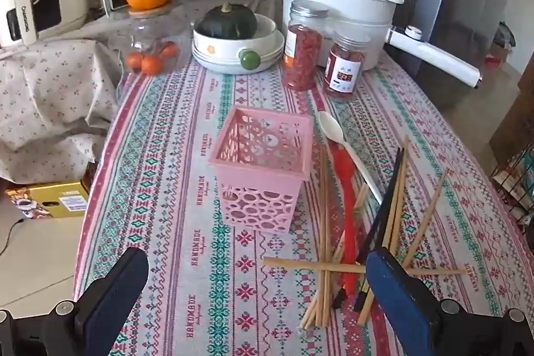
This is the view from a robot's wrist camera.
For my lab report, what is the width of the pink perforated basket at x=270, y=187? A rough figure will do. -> 75 mm
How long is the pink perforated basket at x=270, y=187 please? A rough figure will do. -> 115 mm
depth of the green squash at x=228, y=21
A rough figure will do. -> 405 mm
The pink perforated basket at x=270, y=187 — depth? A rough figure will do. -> 215 mm
